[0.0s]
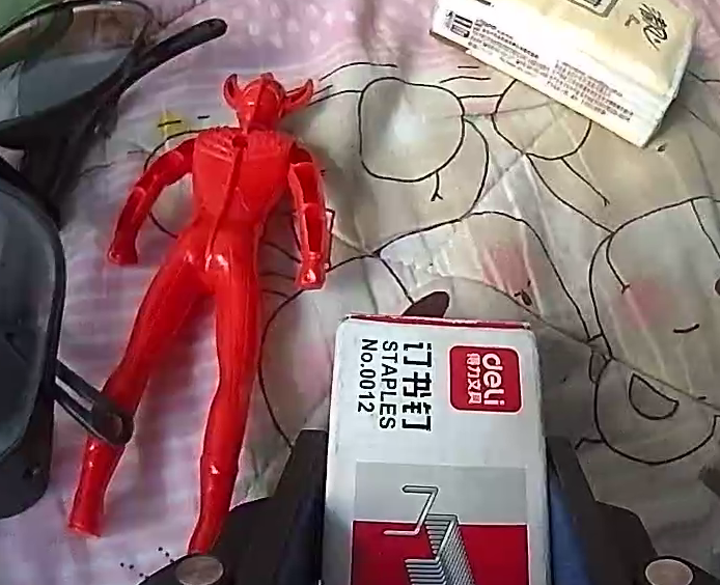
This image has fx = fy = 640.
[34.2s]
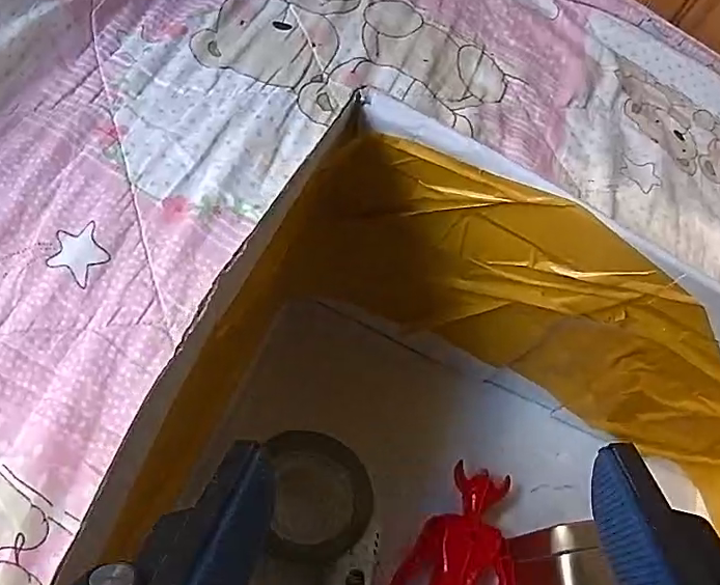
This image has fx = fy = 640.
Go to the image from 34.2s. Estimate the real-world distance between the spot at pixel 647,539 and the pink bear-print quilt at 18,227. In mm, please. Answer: 267
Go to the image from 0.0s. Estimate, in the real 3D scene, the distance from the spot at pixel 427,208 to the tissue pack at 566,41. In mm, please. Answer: 64
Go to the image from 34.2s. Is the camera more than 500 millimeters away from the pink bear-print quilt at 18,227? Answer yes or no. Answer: no
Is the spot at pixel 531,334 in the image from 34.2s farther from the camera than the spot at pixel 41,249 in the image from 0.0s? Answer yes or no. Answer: yes
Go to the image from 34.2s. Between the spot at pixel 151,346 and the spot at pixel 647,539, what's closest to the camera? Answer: spot at pixel 647,539
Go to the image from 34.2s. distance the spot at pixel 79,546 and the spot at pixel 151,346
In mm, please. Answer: 147
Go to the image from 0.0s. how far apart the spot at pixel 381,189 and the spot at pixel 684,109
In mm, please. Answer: 111
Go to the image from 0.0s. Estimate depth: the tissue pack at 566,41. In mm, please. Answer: 162
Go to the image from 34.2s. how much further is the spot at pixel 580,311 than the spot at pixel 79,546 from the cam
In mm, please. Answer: 97
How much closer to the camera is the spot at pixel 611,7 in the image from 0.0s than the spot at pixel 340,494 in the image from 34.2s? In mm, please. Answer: 62
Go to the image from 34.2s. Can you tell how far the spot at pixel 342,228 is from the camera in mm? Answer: 215
